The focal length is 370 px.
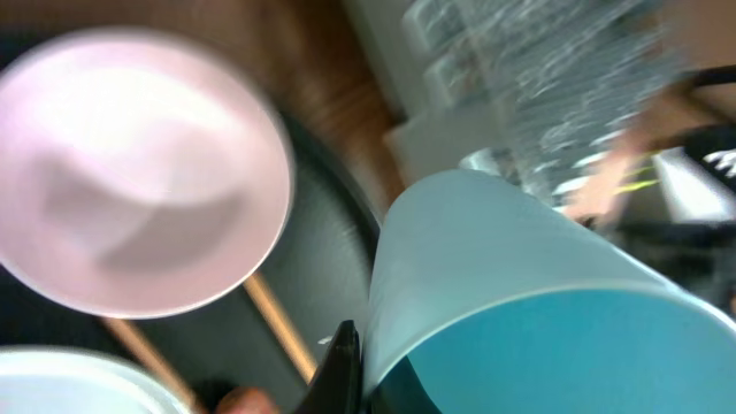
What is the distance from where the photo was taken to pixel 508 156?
262 millimetres

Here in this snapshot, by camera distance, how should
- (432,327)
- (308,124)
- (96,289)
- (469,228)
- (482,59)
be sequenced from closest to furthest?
(432,327)
(469,228)
(96,289)
(482,59)
(308,124)

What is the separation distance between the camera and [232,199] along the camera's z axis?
0.692 feet

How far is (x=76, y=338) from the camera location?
18.1 centimetres

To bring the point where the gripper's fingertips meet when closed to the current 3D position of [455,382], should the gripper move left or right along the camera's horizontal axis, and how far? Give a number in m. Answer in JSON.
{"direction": "right", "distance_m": 0.030}

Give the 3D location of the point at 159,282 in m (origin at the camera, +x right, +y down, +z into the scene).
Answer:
(-0.101, 0.036, 0.178)

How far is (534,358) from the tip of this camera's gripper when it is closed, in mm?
65

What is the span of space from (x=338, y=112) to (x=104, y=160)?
0.159 m

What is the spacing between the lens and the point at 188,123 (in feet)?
0.665

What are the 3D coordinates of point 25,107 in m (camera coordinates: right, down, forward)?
(-0.136, -0.040, 0.146)

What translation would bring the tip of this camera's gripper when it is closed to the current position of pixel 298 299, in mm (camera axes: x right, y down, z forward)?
(-48, 29, 160)

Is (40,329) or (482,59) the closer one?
(40,329)

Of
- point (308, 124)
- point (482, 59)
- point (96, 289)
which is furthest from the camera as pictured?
point (308, 124)

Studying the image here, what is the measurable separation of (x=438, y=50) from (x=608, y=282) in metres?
0.233

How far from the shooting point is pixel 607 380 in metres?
0.111

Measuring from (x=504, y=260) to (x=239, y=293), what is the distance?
19.5 centimetres

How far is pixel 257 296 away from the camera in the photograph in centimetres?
23.7

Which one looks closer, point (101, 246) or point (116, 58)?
point (116, 58)

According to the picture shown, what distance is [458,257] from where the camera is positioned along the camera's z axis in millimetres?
83

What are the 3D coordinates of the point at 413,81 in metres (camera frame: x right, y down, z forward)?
(0.033, -0.096, 0.283)

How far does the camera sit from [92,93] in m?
0.169

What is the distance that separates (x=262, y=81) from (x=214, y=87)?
0.248 feet

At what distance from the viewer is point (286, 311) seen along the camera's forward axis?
0.819ft

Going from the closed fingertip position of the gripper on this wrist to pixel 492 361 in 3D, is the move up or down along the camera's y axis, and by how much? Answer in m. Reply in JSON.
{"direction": "down", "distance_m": 0.019}

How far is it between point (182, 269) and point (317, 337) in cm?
11.2

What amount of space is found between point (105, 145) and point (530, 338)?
0.700ft

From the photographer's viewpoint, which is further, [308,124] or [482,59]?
[308,124]
